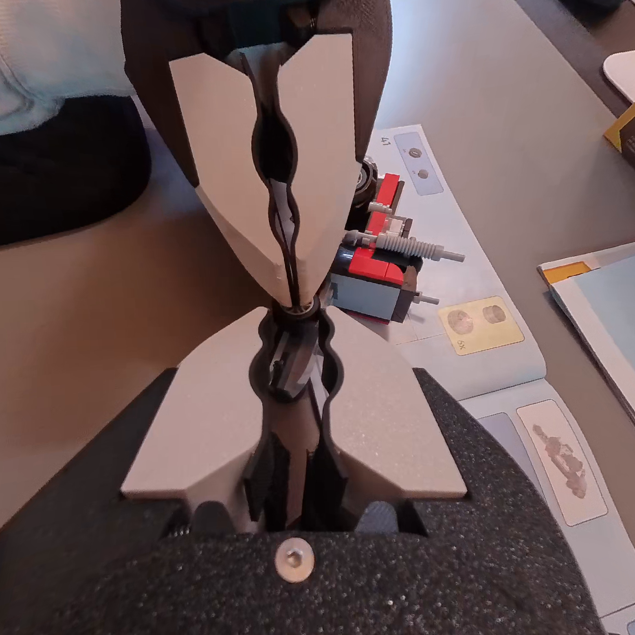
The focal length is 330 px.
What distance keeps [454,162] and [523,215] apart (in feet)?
0.199

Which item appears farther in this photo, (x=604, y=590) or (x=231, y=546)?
(x=604, y=590)

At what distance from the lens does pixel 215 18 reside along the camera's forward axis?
114 mm

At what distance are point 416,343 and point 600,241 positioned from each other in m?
0.156

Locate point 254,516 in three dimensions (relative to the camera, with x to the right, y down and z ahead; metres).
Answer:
(-0.028, 0.086, 0.136)

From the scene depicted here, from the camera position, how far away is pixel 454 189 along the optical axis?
0.237 m

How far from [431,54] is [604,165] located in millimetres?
165

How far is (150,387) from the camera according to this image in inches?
3.31

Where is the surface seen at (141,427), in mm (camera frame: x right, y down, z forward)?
(-41, 26, 72)

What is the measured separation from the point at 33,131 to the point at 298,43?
173 mm

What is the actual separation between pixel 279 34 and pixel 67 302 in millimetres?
161

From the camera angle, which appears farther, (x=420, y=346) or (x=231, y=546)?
(x=420, y=346)

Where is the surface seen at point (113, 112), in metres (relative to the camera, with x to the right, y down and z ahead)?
(-0.129, -0.128, 0.206)

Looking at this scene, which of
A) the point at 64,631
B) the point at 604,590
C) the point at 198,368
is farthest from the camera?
the point at 604,590

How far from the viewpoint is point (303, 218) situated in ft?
0.396

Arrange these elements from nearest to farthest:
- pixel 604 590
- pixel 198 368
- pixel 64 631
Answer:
pixel 64 631
pixel 198 368
pixel 604 590

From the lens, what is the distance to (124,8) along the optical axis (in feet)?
0.364

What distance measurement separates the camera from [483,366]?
7.19 inches

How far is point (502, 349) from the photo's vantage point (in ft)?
0.616

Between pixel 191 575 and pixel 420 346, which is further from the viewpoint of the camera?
pixel 420 346

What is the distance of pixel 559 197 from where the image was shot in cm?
24.4

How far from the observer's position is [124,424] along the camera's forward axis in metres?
0.073

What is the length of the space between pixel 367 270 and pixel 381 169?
124 millimetres
